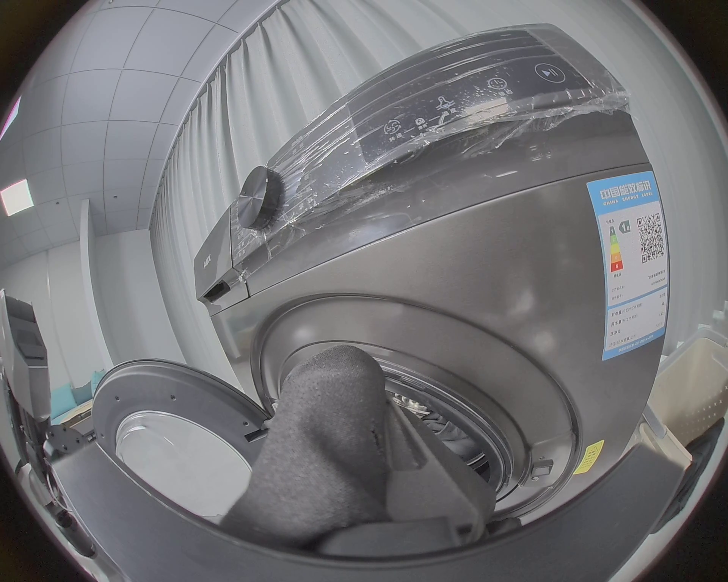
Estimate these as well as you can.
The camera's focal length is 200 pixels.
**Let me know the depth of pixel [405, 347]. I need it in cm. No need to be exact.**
Approximately 15 cm.

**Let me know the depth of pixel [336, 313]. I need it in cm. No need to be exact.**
Approximately 17 cm.

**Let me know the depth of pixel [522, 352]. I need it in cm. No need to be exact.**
Approximately 10 cm.

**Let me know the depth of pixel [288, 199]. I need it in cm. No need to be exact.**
Approximately 15 cm.

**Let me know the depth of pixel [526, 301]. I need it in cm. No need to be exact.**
Approximately 9 cm.

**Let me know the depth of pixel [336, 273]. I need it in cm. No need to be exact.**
Approximately 15 cm.

